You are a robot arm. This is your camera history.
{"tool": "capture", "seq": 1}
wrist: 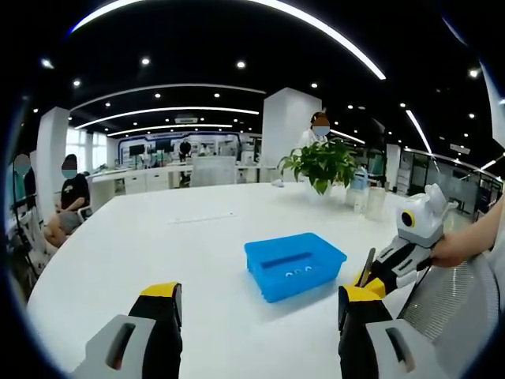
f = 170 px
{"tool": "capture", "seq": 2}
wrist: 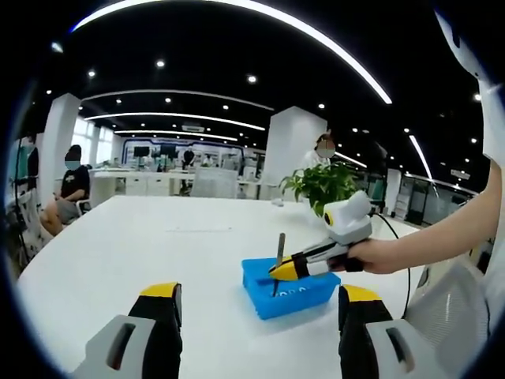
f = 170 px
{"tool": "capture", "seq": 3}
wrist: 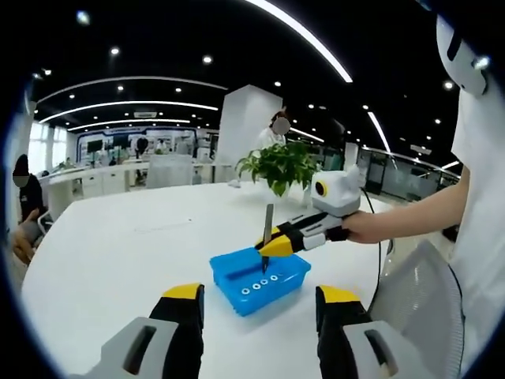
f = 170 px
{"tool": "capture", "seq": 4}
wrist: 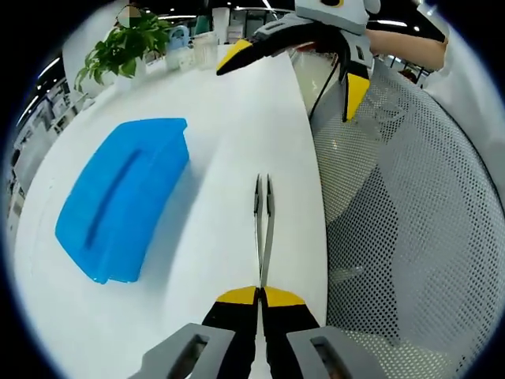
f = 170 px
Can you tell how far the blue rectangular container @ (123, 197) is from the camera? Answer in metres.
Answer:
0.147 m.
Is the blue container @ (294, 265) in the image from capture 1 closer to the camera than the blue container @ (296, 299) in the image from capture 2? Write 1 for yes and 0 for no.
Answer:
0
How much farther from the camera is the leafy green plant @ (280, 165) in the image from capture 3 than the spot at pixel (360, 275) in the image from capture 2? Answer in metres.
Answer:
0.338 m.
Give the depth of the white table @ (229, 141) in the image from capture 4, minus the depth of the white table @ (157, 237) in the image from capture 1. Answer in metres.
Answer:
-0.197 m.
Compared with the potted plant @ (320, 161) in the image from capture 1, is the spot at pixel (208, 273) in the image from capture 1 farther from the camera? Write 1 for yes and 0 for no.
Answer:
0
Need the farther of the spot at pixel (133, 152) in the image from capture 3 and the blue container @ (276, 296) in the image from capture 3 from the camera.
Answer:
The spot at pixel (133, 152) in the image from capture 3.
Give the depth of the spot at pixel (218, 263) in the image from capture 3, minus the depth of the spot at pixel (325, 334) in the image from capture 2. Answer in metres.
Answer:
0.106 m.
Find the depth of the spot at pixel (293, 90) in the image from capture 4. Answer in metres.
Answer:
0.315 m.
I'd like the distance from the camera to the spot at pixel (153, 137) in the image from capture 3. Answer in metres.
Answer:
4.003 m.
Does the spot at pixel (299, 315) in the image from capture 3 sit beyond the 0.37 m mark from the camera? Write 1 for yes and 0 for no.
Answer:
0
